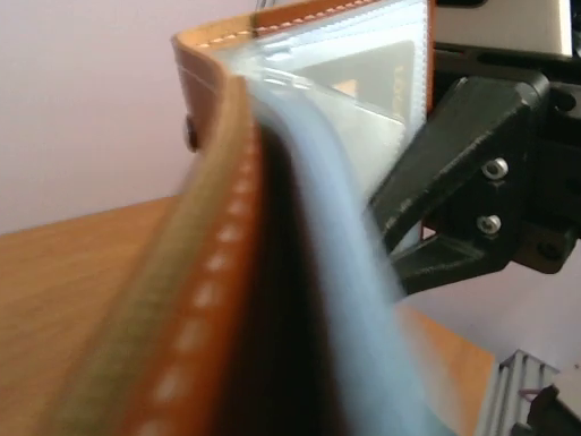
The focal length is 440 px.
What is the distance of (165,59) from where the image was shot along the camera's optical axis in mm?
790

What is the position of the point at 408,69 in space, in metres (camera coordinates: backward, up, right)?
(-0.106, 0.036, 0.029)

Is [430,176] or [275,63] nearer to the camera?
[275,63]

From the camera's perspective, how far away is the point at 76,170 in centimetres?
74.7

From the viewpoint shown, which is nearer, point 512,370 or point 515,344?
point 512,370

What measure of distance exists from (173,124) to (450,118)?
826 millimetres

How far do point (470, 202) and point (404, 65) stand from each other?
0.051m

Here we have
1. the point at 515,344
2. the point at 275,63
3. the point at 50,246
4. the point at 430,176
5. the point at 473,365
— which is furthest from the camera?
the point at 515,344

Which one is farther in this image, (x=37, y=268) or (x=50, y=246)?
(x=50, y=246)

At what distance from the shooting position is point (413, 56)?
0.105 metres

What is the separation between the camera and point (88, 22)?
0.644 metres

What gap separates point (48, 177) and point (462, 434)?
2.349 feet

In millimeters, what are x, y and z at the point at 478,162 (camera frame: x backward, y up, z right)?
(-114, 15, 49)

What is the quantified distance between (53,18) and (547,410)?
78.7 cm

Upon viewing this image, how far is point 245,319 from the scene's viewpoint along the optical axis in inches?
2.44

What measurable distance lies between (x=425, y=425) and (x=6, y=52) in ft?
2.259

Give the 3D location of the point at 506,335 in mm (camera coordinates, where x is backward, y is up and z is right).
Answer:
(-825, -220, 405)

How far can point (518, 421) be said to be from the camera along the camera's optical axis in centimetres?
64.6

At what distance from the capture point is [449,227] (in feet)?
0.464

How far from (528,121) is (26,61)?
669 millimetres

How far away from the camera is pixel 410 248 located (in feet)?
0.445

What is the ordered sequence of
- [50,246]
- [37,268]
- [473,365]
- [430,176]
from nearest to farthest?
[430,176] < [37,268] < [50,246] < [473,365]

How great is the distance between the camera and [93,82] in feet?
2.280
